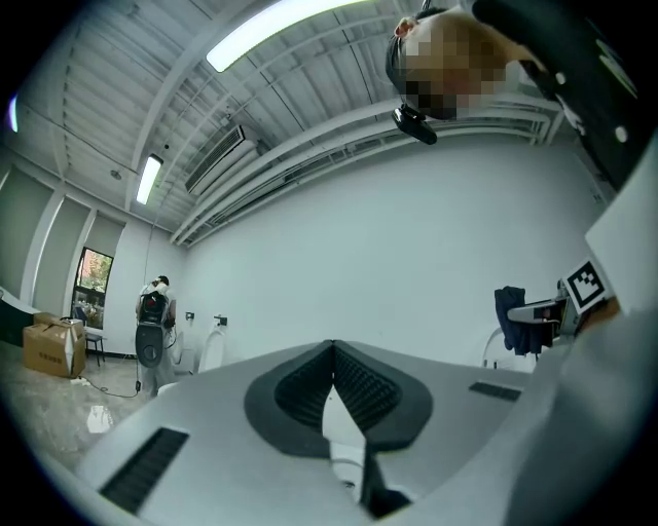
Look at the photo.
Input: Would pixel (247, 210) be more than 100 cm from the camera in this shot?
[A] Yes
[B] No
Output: [A]
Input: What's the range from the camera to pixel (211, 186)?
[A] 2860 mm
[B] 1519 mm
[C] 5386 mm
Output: [B]
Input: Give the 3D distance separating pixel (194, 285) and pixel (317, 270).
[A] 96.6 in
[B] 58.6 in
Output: [A]
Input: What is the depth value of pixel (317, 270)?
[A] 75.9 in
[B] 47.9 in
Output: [B]
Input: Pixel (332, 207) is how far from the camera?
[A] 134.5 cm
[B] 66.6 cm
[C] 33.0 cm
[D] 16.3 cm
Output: [A]
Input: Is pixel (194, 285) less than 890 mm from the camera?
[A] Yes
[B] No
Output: [B]
